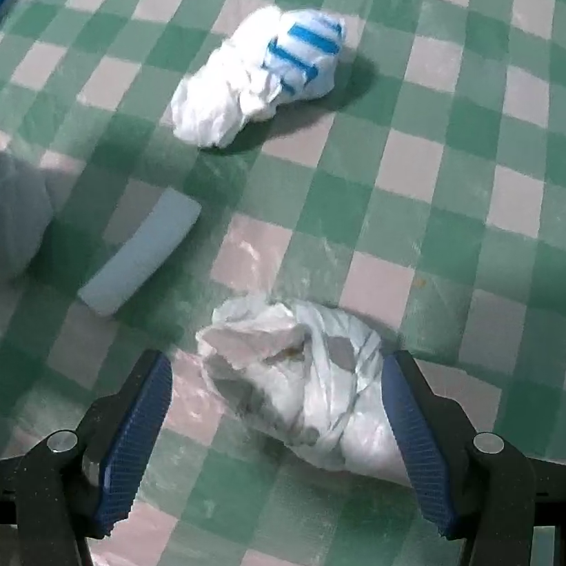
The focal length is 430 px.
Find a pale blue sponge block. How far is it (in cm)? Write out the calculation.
Pixel: (140, 255)
Endpoints: (92, 310), (189, 197)
Apparent size = √((189 - 92)² + (310 - 197)²) = 149 px
Physical size ≈ 6.9 cm
Distance from the camera = focal length · physical size / apparent size = 430 · 6.9 / 149 = 19.9 cm
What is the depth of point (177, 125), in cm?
19.9
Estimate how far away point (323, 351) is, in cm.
13.8
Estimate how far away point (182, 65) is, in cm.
22.9
